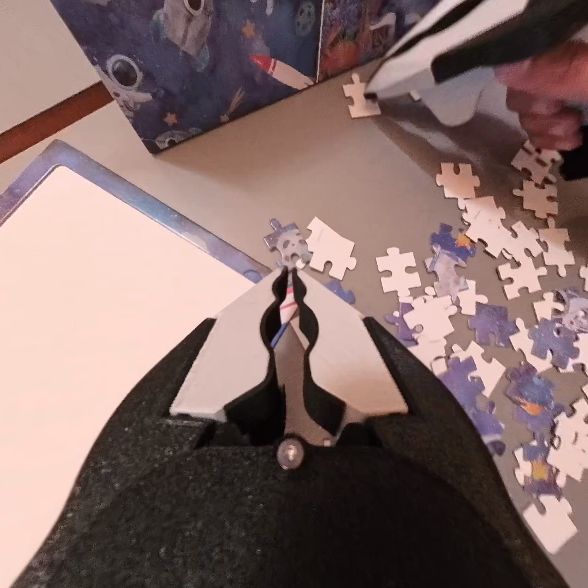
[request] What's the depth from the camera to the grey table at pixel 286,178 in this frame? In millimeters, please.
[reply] 195 mm
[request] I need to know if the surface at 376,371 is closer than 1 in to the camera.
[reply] Nope
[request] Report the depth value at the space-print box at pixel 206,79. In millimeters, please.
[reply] 165 mm
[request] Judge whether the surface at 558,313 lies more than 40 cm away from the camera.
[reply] Nope
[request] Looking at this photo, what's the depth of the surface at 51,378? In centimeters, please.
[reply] 15.6 cm
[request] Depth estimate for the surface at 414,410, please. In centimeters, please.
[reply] 6.4 cm
